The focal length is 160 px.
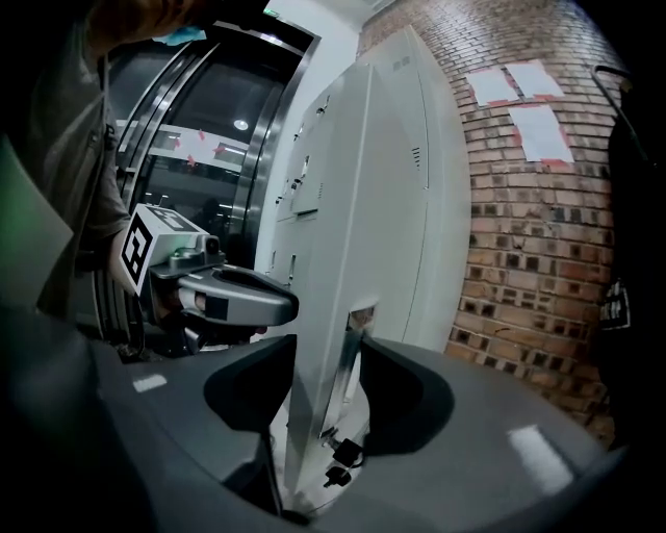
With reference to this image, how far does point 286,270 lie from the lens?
72.7cm

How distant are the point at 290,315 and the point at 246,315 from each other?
3.6 cm

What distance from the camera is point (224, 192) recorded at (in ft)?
3.031

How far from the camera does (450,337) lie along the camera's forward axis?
498mm

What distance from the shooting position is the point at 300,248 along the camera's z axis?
640 mm

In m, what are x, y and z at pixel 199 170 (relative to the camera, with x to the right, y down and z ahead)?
(-0.911, -0.635, 0.785)

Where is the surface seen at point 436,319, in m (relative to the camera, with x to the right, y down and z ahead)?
(0.212, 0.114, 0.278)

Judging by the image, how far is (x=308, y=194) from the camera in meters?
0.605

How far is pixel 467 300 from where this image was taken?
0.472m

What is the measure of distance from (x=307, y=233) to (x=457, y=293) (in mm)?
577

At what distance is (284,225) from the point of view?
0.822 m

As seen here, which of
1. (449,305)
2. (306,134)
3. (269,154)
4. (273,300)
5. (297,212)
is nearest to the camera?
(273,300)

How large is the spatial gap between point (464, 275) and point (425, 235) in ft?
1.377

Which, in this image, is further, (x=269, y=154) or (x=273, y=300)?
(x=269, y=154)

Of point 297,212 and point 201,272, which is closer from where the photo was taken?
point 201,272

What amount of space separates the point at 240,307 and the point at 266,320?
0.074ft

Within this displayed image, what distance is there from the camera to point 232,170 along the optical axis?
924 millimetres

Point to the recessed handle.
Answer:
(359, 312)
